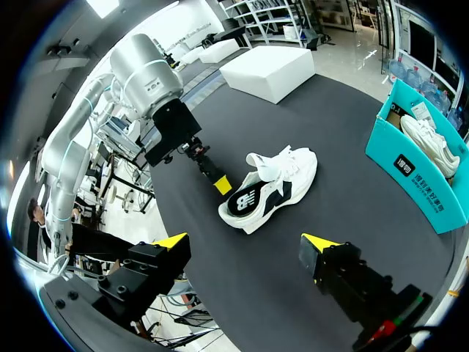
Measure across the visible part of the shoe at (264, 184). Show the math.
Actual size ≈ 14.8 cm
Endpoints: (246, 174), (297, 202)
Apparent size = √((297 − 246)² + (202 − 174)²) = 58 px
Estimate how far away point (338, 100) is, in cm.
46.0
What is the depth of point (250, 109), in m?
0.617
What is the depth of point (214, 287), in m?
0.377
